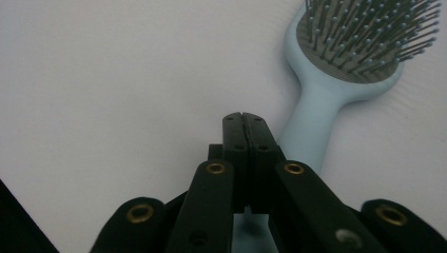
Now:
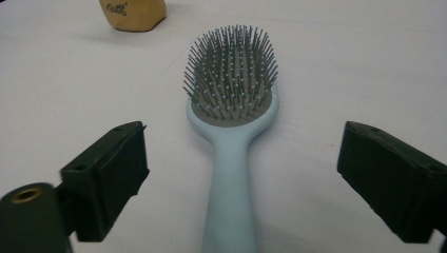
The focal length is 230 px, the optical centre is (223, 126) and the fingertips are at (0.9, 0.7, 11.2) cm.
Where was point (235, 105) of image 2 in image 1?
[359, 54]
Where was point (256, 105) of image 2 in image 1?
[376, 68]
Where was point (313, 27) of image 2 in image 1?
out of view
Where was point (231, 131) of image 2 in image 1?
[331, 81]
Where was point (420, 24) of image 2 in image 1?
out of view
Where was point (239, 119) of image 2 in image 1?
[348, 73]
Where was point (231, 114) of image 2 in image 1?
[345, 63]
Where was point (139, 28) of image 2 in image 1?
out of view
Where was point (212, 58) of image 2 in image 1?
out of view
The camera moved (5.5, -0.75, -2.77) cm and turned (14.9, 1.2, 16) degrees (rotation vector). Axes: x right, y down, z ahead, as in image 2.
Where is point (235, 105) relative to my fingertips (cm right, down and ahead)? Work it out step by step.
In image 1: (359, 54)
Lens distortion: small
Corrected for the turn = (359, 54) rotated by (-14.9, -1.2, -16) degrees = (329, 85)
Disparity in x = 329 - 235 = 94 px
Pixels from centre = 329 - 223 = 106 px
Depth = (focal length · move right - pixels from centre · move ahead) / disparity = (230 · 5.5 - 106 · (-2.77)) / 94 = (1265 - (-293.62)) / 94 = 1558.62 / 94 = 16.6 cm
Right of the camera = (x - centre x) · depth / focal length = (235 - 223) · 16.6 / 230 = 0.9 cm
Down from the camera = (y - centre y) · depth / focal length = (105 - 126) · 16.6 / 230 = -1.5 cm
From the fingertips = (right, down, depth) - fingertips = (0.9, -1.5, 16.6) - (0.9, 0.7, 11.2) = (0.0, -2.2, 5.4) cm
Between the fingers? no
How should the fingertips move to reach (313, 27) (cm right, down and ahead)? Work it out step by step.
In image 1: out of view, so can't triangulate
Estimated depth ≈ 26.1 cm
Right of the camera ≈ 10.4 cm
Down from the camera ≈ -11.3 cm
From the fingertips = (right, down, depth) - fingertips = (10.4, -11.3, 26.1) - (0.9, 0.7, 11.2) = (9.5, -12.0, 14.9) cm
Between the fingers? no
